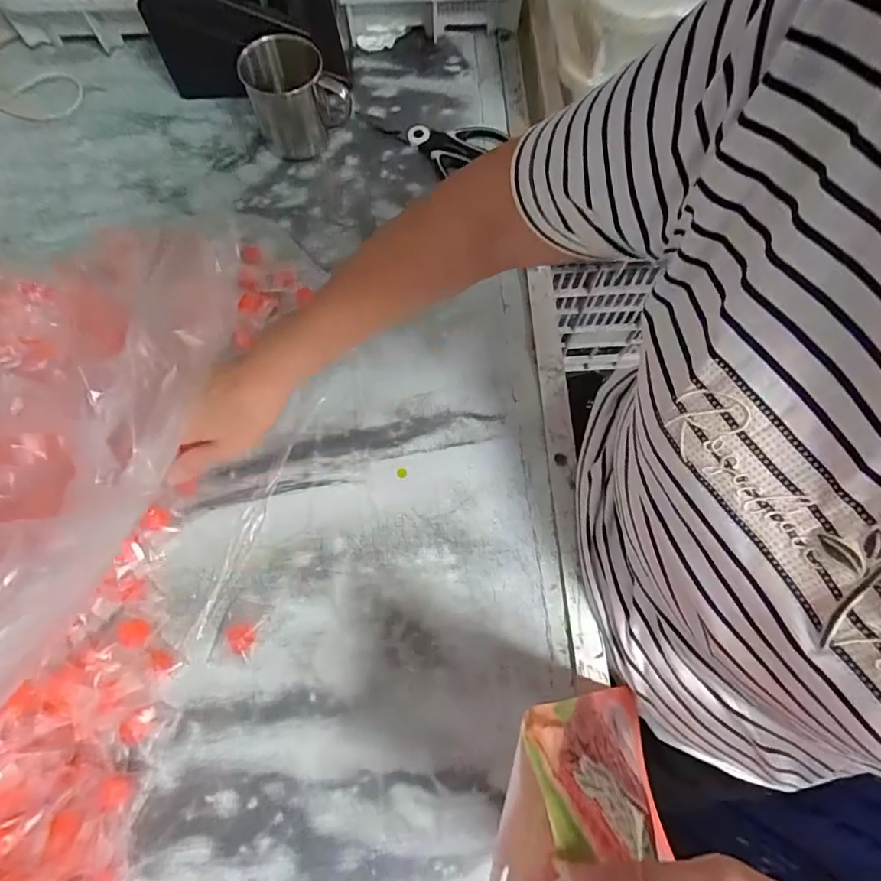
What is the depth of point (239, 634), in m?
0.37
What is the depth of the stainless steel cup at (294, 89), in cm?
52.8
